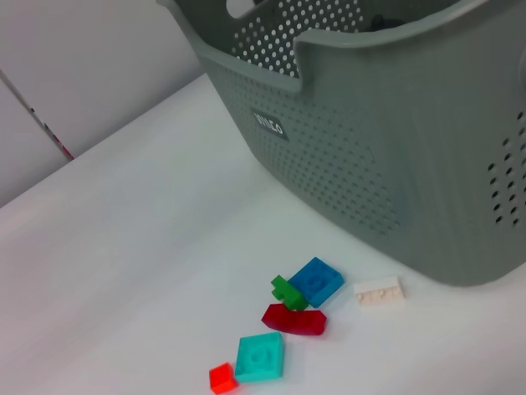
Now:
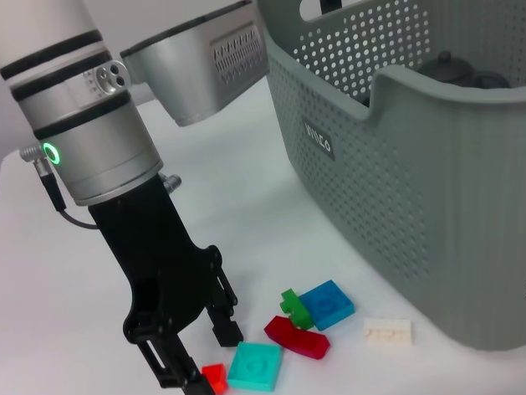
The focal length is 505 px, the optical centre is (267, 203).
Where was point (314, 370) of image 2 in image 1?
[317, 347]
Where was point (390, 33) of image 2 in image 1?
[321, 11]
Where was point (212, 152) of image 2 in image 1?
[179, 167]
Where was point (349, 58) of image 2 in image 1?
[288, 44]
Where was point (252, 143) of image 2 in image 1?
[215, 148]
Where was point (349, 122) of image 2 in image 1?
[289, 99]
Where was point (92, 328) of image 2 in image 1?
[96, 362]
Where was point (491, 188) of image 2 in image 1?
[429, 124]
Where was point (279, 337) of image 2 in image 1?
[277, 324]
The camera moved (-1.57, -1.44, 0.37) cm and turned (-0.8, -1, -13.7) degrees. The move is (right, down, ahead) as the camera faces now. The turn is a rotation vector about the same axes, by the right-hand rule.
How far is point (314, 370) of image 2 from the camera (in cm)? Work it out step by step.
Match in image 1: (317, 347)
Lens distortion: small
With the camera's turn undone = (317, 347) rotated by (0.8, 1, 13.7) degrees = (291, 348)
Disparity in x = 291 - 314 = -23 px
Pixels from centre = 291 - 267 = 24 px
Depth = (focal length · move right - pixels from centre · move ahead) / disparity = (505 · (-1.57) - 24 · 0.37) / (-23) = (-792.85 - 8.88) / (-23) = -801.73 / (-23) = 34.9 cm
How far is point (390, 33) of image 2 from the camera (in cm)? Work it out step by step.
Match in image 1: (321, 11)
Lens distortion: small
With the camera's turn undone = (321, 11) rotated by (0.8, 1, 13.7) degrees = (375, 22)
Disparity in x = 375 - 390 = -15 px
Pixels from centre = 375 - 267 = 108 px
Depth = (focal length · move right - pixels from centre · move ahead) / disparity = (505 · (-1.57) - 108 · 0.37) / (-15) = (-792.85 - 39.96) / (-15) = -832.81 / (-15) = 55.5 cm
